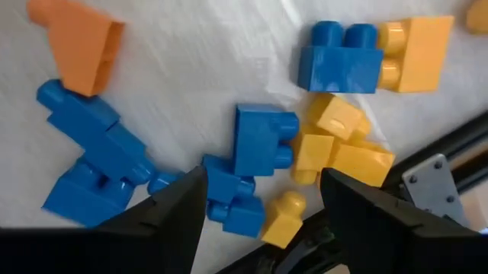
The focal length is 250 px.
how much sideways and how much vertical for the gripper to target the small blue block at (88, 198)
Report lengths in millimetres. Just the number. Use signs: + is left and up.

158, -82

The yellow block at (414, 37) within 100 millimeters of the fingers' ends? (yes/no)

No

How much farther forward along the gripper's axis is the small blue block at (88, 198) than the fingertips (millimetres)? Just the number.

102

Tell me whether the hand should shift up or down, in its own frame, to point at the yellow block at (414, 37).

up

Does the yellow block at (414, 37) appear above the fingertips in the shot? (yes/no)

Yes

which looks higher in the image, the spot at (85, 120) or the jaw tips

The spot at (85, 120)

